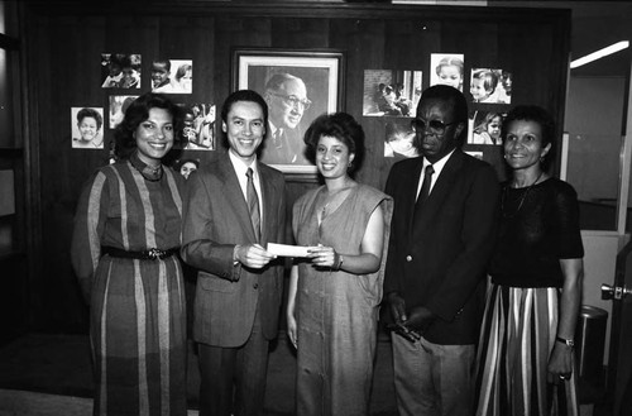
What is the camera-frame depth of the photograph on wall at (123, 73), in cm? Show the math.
Opposite edges: (101, 71), (141, 71)
Actual size across the line of sight ≈ 32.4 cm
Size in the image = 141 − 101 = 40 px
Focal length ≈ 460 px
Distance = focal length × actual size / size in the image = 460 × 32.4 / 40 = 372.6 cm
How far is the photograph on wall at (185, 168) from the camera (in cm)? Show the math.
Opposite edges: (181, 176), (198, 159)
Actual size across the line of sight ≈ 19.4 cm
Size in the image = √((198 − 181)² + (176 − 159)²) = 24 px
Distance = focal length × actual size / size in the image = 460 × 19.4 / 24 = 371.8 cm
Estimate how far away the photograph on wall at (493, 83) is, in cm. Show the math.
Opposite edges: (469, 85), (512, 85)
Actual size across the line of sight ≈ 34.0 cm
Size in the image = 512 − 469 = 43 px
Distance = focal length × actual size / size in the image = 460 × 34.0 / 43 = 363.7 cm
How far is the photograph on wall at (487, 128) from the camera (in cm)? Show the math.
Opposite edges: (469, 119), (504, 119)
Actual size across the line of sight ≈ 27.9 cm
Size in the image = 504 − 469 = 35 px
Distance = focal length × actual size / size in the image = 460 × 27.9 / 35 = 366.7 cm
